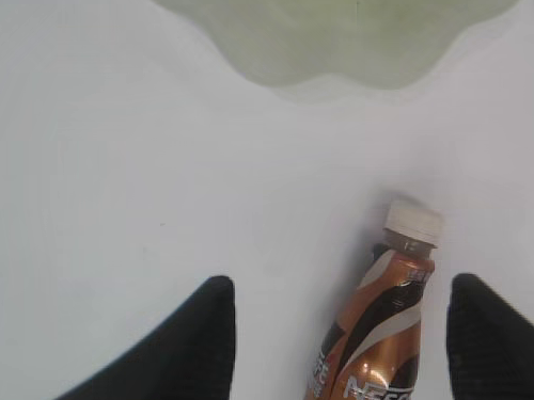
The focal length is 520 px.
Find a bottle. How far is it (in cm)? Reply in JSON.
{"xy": [360, 384], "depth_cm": 27.8}
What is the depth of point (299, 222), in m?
0.328
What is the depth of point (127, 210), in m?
0.324
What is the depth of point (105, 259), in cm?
32.6
